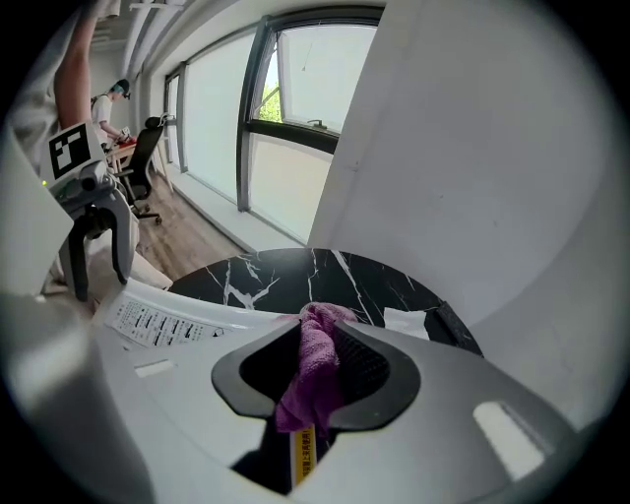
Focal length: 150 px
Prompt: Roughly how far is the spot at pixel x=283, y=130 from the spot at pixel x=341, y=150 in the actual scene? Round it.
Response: 62 cm

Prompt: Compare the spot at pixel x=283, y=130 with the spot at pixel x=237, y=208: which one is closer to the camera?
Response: the spot at pixel x=283, y=130

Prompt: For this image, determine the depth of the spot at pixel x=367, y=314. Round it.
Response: 25 cm

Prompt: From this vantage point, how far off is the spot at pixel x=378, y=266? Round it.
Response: 35 cm

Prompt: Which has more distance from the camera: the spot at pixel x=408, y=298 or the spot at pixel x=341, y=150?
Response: the spot at pixel x=341, y=150

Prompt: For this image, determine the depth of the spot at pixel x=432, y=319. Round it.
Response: 27 cm

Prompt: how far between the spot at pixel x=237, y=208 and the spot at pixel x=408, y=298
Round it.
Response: 155 cm

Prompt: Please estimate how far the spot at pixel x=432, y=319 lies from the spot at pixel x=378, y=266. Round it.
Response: 18 cm

